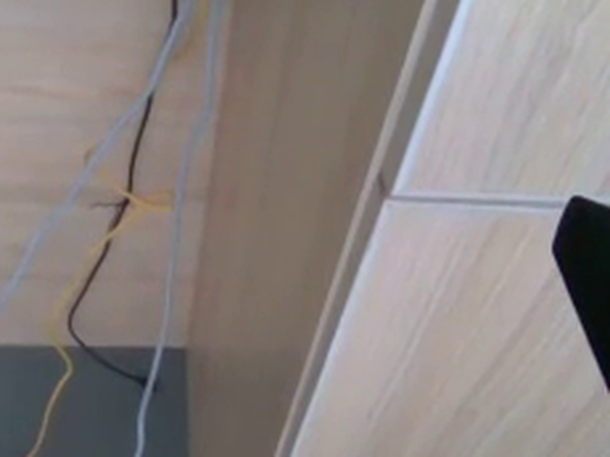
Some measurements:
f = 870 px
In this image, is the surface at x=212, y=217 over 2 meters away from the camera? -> No.
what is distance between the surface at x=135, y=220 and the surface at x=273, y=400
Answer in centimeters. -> 54.2 centimeters
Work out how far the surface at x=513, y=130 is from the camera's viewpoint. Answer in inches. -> 14.4 inches, roughly.
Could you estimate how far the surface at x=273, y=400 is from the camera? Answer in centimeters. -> Looks like 58.6 centimeters.
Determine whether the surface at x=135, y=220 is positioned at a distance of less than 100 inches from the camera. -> Yes.
